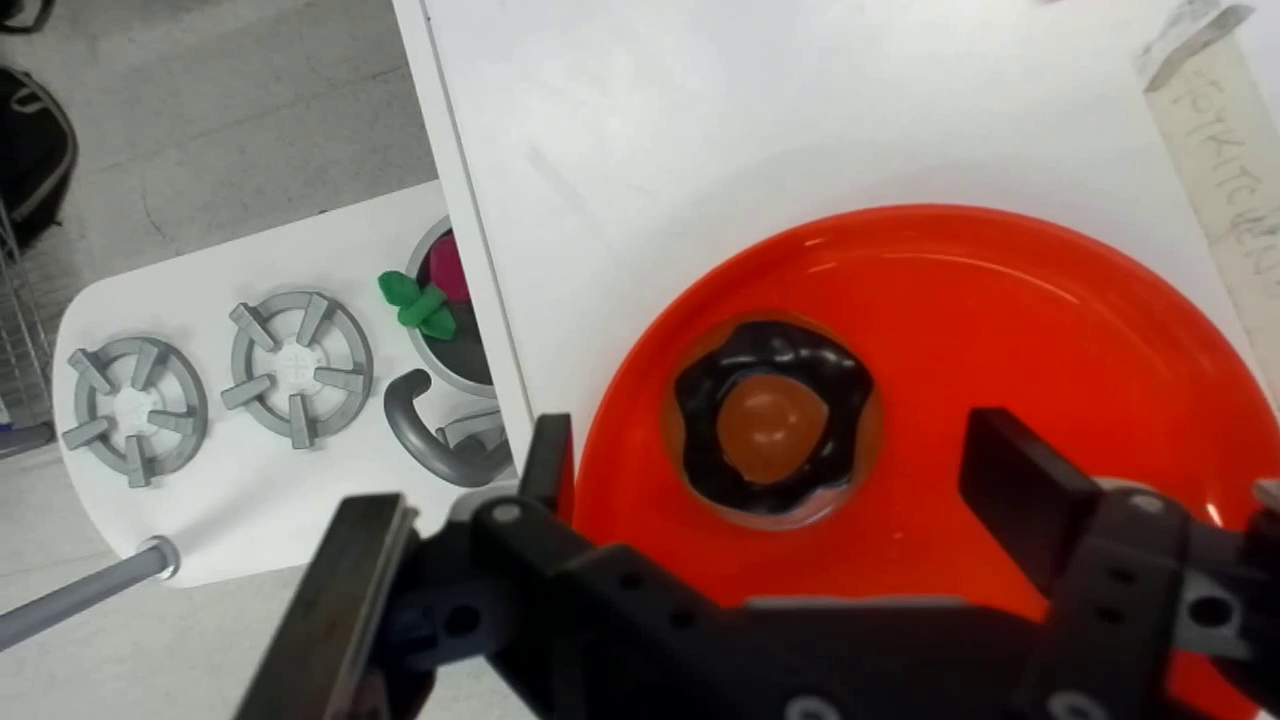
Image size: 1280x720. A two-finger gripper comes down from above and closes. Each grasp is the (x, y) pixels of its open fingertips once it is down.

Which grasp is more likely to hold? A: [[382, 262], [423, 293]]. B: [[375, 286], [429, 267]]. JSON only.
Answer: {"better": "B", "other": "slips"}

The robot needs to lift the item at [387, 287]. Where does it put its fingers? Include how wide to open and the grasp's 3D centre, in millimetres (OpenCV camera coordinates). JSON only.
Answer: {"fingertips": [[373, 298], [439, 273]], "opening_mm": 64, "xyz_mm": [-200, -63, 632]}

